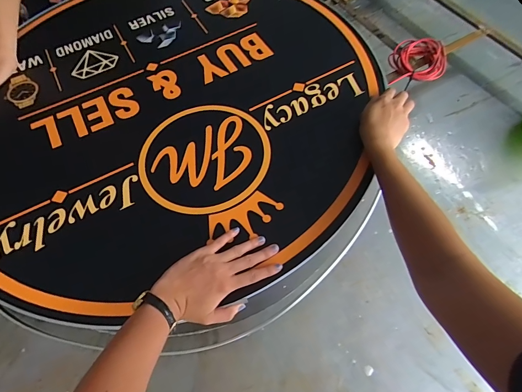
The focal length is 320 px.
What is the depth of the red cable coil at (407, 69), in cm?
77.9
